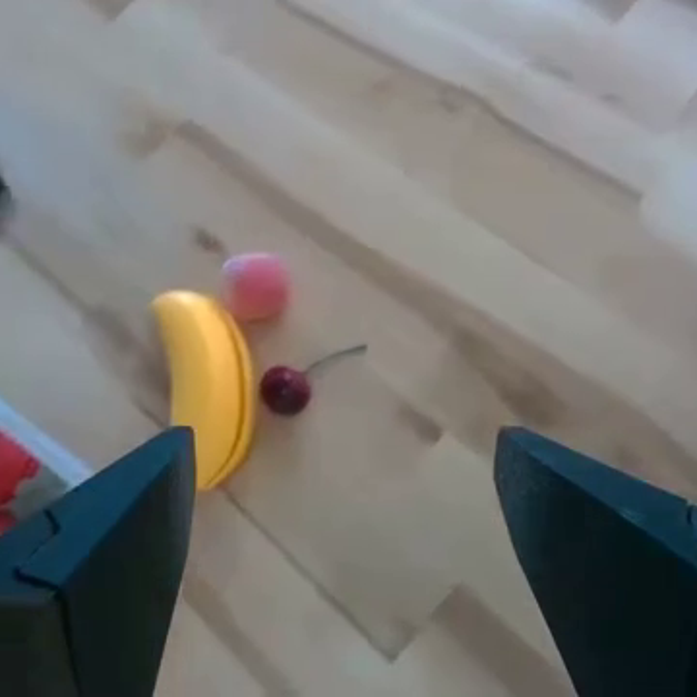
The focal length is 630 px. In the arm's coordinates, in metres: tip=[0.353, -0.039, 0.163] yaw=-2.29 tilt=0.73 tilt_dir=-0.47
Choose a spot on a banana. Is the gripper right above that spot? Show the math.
Banana: at (204, 341)
Spot straight below the gripper: (418, 525)
Error right in the picture: about -0.088 m
Error up in the picture: about 0.078 m
Picture right, in the arm's axes = (cos(yaw), sin(yaw)) = (cos(-2.29), sin(-2.29)) = (-0.659, -0.752)
Picture up, in the arm's axes = (-sin(yaw), cos(yaw)) = (0.752, -0.659)
Move = error right * picture right + error up * picture up = -0.088 * (-0.659, -0.752) + 0.078 * (0.752, -0.659) = (0.117, 0.015) m
Target = tip + move = (0.353, -0.039) + (0.117, 0.015) = (0.470, -0.024) m
Length of the move = sqrt(0.117^2 + 0.015^2) = 0.118 m
Lined up (within 0.02 m)? 0.118 >= 0.02, so no
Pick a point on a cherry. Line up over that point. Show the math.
Cherry: at (287, 390)
Spot straight below the gripper: (418, 525)
Error right in the picture: about -0.054 m
Error up in the picture: about 0.058 m
Picture right, in the arm's axes = (cos(yaw), sin(yaw)) = (cos(-2.29), sin(-2.29)) = (-0.659, -0.752)
Picture up, in the arm's axes = (-sin(yaw), cos(yaw)) = (0.752, -0.659)
Move = error right * picture right + error up * picture up = -0.054 * (-0.659, -0.752) + 0.058 * (0.752, -0.659) = (0.079, 0.002) m
Target = tip + move = (0.353, -0.039) + (0.079, 0.002) = (0.432, -0.037) m
Length of the move = sqrt(0.079^2 + 0.002^2) = 0.079 m
Lined up already (within 0.02 m)? 0.079 >= 0.02, so no
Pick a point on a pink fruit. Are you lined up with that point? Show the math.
Pink fruit: at (256, 272)
Spot straight below the gripper: (418, 525)
Error right in the picture: about -0.066 m
Error up in the picture: about 0.114 m
Picture right, in the arm's axes = (cos(yaw), sin(yaw)) = (cos(-2.29), sin(-2.29)) = (-0.659, -0.752)
Picture up, in the arm's axes = (-sin(yaw), cos(yaw)) = (0.752, -0.659)
Move = error right * picture right + error up * picture up = -0.066 * (-0.659, -0.752) + 0.114 * (0.752, -0.659) = (0.129, -0.025) m
Target = tip + move = (0.353, -0.039) + (0.129, -0.025) = (0.482, -0.064) m
Length of the move = sqrt(0.129^2 + (-0.025)^2) = 0.131 m
Lined up (within 0.02 m)? 0.131 >= 0.02, so no
